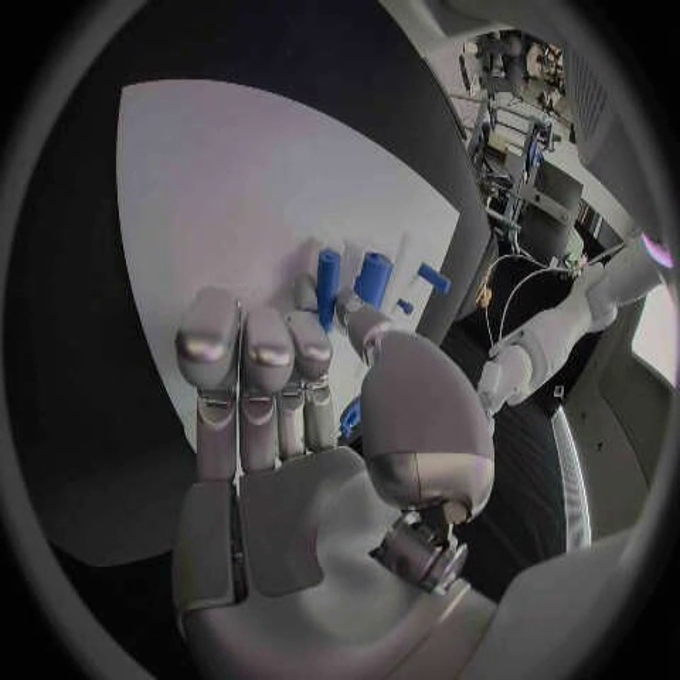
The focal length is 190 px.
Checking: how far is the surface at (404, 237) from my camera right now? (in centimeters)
about 18.5 cm
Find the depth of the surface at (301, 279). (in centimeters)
about 13.1 cm
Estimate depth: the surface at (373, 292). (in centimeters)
about 14.9 cm
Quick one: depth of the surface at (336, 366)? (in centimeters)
about 22.8 cm
